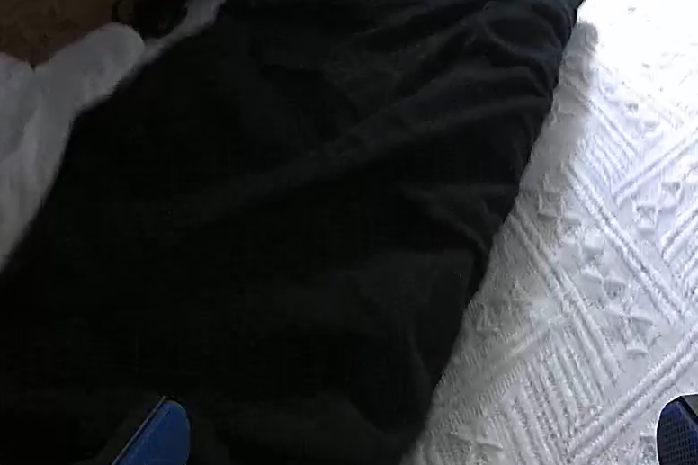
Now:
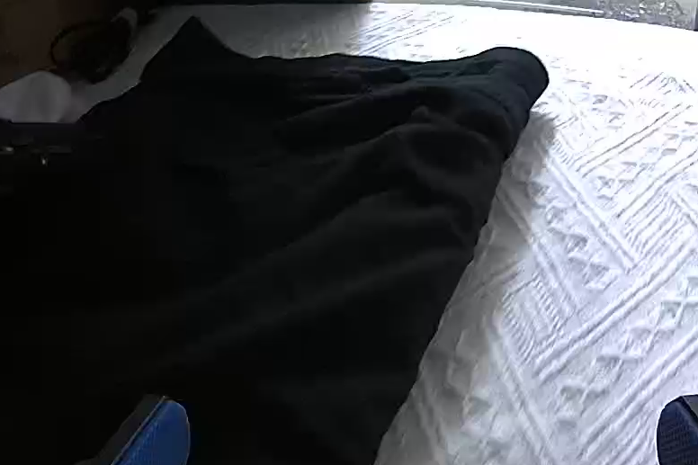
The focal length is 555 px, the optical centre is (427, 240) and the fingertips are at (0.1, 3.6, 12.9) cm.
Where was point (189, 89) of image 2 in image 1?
[256, 27]
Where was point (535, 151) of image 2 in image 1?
[583, 48]
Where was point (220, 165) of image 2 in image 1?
[292, 83]
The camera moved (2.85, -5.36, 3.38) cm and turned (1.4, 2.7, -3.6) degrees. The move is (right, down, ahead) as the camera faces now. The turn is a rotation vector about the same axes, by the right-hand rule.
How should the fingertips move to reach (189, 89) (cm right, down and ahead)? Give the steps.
Same point in image 1: (256, 27)
Lens distortion: too large to triangulate
Estimated depth ≈ 28.9 cm
Right of the camera ≈ -13.7 cm
Down from the camera ≈ -8.7 cm
From the fingertips = (right, down, depth) - fingertips = (-13.7, -8.7, 28.9) - (0.1, 3.6, 12.9) = (-13.8, -12.3, 16.0) cm
Between the fingers? no
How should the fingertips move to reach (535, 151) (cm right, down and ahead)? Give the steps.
Same point in image 1: (583, 48)
Lens distortion: too large to triangulate
Estimated depth ≈ 26.7 cm
Right of the camera ≈ 5.3 cm
Down from the camera ≈ -4.4 cm
From the fingertips = (right, down, depth) - fingertips = (5.3, -4.4, 26.7) - (0.1, 3.6, 12.9) = (5.2, -8.0, 13.8) cm
Between the fingers? no
